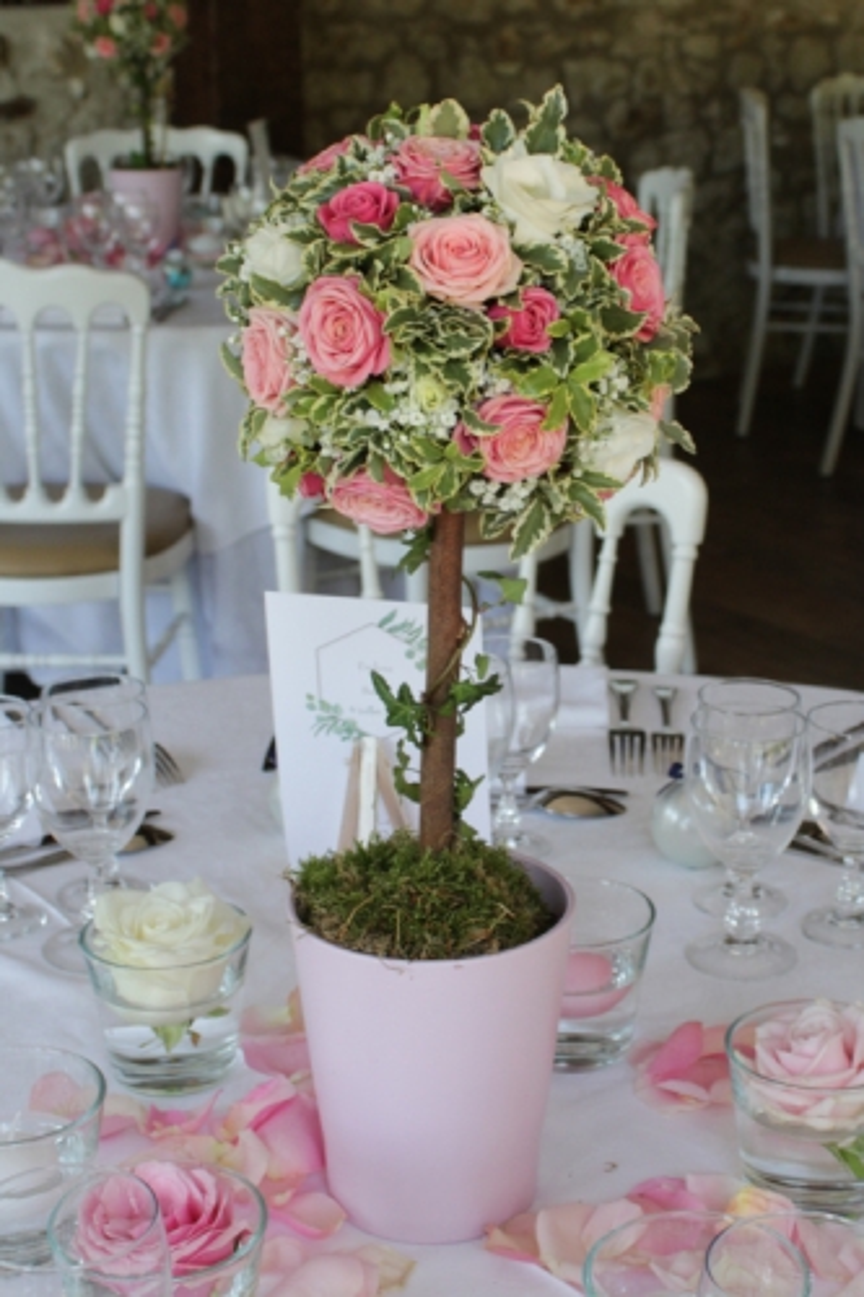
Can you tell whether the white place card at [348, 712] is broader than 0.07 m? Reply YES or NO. YES
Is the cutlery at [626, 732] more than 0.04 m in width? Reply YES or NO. NO
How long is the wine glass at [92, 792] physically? My estimate is 0.16 m.
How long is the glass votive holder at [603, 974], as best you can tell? close to 0.10 m
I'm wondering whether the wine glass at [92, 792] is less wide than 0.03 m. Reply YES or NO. NO
